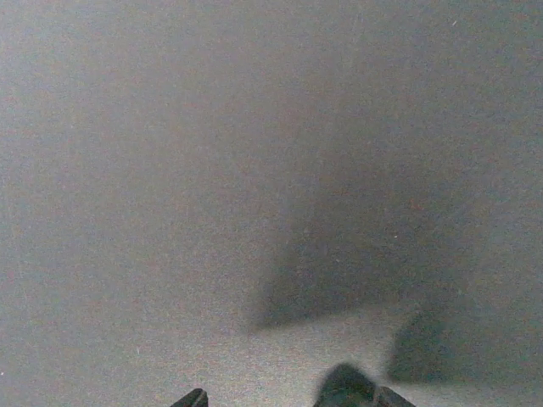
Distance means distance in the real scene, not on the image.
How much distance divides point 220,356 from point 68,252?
0.090 meters

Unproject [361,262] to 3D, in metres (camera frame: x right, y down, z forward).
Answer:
(0.030, 0.020, 0.123)

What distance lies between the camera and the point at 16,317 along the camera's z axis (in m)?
0.180

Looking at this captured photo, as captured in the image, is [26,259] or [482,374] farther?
[26,259]

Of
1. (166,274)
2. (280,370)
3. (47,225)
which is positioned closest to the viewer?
(280,370)

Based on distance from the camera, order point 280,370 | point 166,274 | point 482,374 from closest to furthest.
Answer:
1. point 482,374
2. point 280,370
3. point 166,274

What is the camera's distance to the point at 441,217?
115 mm

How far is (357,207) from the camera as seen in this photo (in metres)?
0.125

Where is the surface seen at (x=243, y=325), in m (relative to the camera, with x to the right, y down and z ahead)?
(-0.010, 0.045, 0.136)

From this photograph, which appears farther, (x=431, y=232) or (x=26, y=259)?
(x=26, y=259)

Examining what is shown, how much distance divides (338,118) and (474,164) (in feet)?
0.155

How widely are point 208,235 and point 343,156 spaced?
6.0 cm

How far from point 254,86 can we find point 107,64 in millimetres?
80

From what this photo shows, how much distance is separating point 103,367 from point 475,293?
0.489 ft

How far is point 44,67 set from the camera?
0.192 meters

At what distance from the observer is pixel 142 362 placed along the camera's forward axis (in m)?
0.151

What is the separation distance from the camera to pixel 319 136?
0.437ft

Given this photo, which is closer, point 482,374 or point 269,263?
point 482,374

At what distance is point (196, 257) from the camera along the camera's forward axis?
0.147m

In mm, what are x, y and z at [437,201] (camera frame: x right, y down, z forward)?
(53, -1, 116)

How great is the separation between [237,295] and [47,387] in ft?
0.350

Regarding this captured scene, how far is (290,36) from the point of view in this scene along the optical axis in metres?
0.142

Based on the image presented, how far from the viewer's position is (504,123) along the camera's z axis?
0.111m
